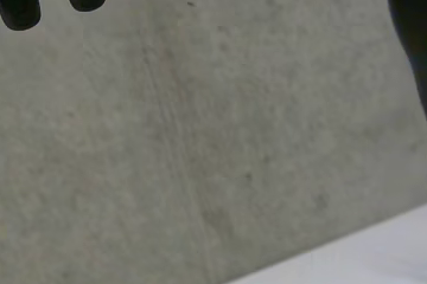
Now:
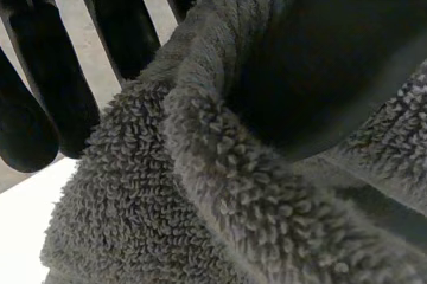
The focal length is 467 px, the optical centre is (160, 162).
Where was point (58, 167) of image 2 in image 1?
out of view
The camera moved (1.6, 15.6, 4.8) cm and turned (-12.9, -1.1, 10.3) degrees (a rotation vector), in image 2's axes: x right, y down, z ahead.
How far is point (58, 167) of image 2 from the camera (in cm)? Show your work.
Match in image 1: out of view, so can't triangulate
Depth ≈ 63.4 cm
